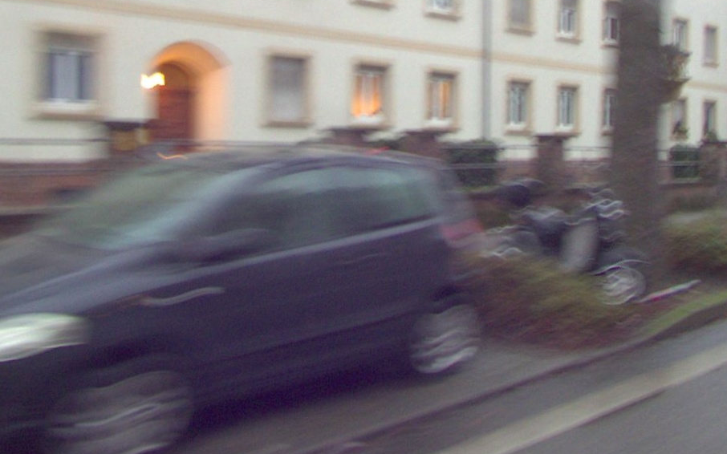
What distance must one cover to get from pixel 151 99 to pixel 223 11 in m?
2.44

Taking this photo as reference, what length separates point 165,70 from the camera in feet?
59.7

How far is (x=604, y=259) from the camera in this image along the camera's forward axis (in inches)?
305

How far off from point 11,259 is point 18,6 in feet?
36.5

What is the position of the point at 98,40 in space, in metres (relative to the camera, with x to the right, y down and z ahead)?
(-5.12, -3.45, 14.79)

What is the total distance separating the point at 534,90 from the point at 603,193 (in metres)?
17.7

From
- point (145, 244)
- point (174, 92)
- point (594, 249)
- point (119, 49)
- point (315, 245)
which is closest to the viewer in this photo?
point (145, 244)

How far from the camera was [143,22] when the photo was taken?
15.3 meters

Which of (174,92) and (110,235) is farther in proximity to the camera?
(174,92)

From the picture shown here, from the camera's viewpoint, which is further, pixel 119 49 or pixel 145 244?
pixel 119 49

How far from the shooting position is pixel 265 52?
57.1 ft

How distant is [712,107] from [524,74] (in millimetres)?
13430

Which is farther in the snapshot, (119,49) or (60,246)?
(119,49)

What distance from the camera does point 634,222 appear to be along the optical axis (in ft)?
27.6

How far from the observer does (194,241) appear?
4.15m

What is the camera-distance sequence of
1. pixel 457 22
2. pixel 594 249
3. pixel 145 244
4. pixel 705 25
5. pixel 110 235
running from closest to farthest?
pixel 145 244 → pixel 110 235 → pixel 594 249 → pixel 457 22 → pixel 705 25

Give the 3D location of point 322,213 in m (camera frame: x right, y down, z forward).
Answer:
(-0.27, -0.08, 5.10)

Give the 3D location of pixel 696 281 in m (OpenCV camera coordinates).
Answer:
(3.35, 0.52, 8.46)

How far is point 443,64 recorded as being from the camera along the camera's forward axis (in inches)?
854

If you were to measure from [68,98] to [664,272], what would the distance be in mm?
10932

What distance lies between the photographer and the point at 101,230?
4.97 m

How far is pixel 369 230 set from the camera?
503cm

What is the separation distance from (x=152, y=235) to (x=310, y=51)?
47.7ft
